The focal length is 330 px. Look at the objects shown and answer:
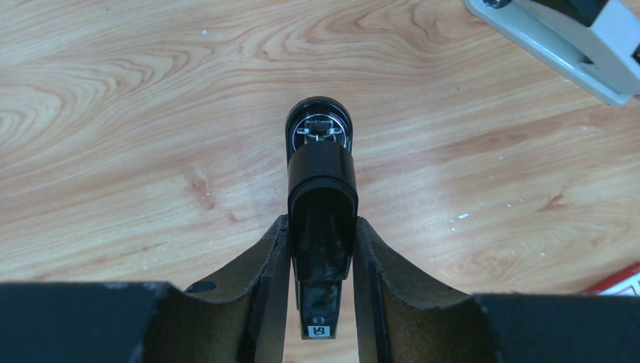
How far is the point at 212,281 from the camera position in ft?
0.251

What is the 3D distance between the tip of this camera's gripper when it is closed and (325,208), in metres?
0.026

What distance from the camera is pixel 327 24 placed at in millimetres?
236

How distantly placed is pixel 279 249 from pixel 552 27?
23.6 cm

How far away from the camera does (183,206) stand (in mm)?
258

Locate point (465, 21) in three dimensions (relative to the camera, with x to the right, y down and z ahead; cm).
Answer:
(10.2, -12.0, 23.8)

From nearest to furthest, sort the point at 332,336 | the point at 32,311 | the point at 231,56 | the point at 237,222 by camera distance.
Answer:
1. the point at 32,311
2. the point at 332,336
3. the point at 231,56
4. the point at 237,222

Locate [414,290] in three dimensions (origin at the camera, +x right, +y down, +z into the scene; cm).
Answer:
(2.0, 2.3, 7.2)

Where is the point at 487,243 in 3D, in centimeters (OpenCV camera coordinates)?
(13.4, 4.9, 27.0)

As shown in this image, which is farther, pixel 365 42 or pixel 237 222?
pixel 237 222

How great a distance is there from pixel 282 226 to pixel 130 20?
0.691 feet

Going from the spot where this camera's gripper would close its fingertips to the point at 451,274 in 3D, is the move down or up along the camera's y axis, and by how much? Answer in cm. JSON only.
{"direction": "down", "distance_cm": 5.9}

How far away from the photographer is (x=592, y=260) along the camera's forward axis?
275 mm

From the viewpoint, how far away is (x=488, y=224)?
267 millimetres

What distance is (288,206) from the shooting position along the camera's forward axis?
12.7 centimetres

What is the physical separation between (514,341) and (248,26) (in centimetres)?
25.3

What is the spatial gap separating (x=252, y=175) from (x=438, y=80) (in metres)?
0.159

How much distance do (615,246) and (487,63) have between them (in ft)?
0.629

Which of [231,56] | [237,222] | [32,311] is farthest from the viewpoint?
[237,222]

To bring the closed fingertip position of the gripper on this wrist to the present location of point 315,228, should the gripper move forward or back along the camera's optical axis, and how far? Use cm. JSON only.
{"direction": "back", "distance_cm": 2.1}

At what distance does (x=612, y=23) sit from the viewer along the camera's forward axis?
0.195 metres

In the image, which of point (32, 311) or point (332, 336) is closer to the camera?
point (32, 311)

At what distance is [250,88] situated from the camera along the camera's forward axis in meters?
0.243

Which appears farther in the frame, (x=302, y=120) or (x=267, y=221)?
(x=267, y=221)

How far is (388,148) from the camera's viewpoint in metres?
0.253

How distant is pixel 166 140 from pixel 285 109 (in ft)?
0.309

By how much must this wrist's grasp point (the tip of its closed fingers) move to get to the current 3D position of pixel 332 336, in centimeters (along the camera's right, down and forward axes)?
(0.5, 5.7, 1.1)
